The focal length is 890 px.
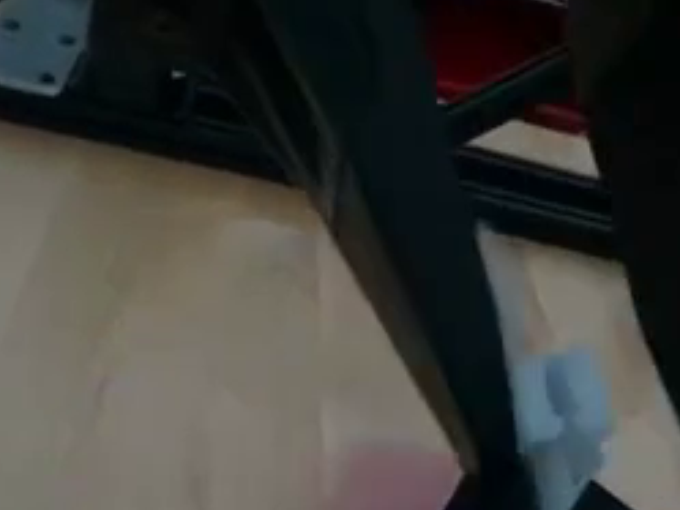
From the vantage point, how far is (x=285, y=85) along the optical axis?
103mm

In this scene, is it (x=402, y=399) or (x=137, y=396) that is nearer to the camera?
(x=137, y=396)

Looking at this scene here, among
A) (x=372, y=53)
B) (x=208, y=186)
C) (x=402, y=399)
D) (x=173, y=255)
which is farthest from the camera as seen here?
(x=208, y=186)

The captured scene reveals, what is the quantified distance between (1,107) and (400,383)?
0.26m

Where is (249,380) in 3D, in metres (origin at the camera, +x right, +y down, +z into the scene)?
(-0.038, 0.054, 0.382)

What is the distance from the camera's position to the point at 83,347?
373 mm

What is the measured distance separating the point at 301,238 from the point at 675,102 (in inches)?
15.27

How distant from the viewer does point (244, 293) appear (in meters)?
0.43

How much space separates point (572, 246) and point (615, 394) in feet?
0.45

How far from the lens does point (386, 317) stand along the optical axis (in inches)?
3.90

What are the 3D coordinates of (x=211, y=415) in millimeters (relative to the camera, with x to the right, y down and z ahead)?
(-51, 65, 359)

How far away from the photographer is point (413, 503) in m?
0.34

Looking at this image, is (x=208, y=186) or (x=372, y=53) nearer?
(x=372, y=53)

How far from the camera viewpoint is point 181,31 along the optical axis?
11.4 centimetres

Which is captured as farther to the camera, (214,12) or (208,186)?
(208,186)

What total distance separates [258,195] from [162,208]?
0.191ft

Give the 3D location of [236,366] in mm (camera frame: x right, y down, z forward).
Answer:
(-44, 49, 387)

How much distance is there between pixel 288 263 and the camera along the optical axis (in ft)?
1.51

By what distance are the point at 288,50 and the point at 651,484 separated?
357 millimetres

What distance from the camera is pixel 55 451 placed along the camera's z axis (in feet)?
1.06

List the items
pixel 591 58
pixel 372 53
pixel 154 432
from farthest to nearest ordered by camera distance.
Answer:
pixel 154 432 > pixel 591 58 > pixel 372 53

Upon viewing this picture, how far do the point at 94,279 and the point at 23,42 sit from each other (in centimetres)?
18.3

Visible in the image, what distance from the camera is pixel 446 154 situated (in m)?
0.09
